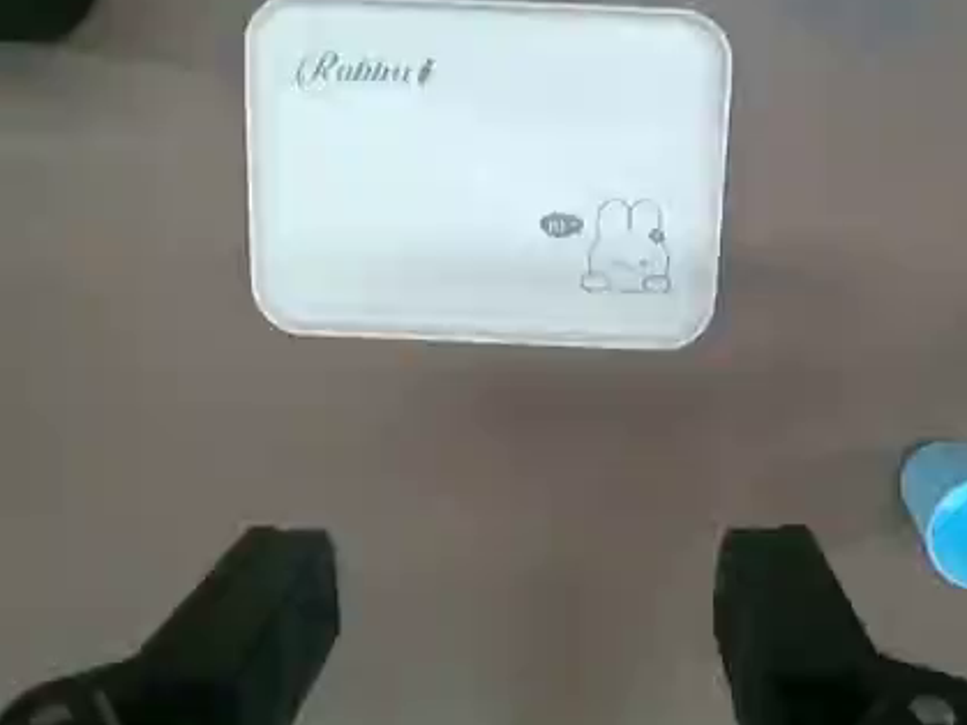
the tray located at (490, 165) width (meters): 0.313
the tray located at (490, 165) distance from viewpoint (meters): 0.585
